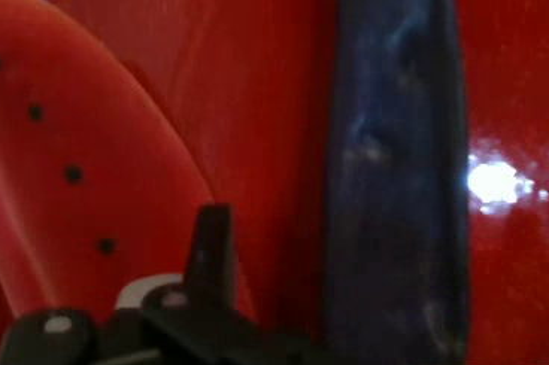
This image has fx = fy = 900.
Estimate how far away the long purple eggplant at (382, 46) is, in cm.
23.1
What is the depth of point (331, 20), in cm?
26.7
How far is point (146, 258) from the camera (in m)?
0.213
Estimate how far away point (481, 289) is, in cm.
24.9
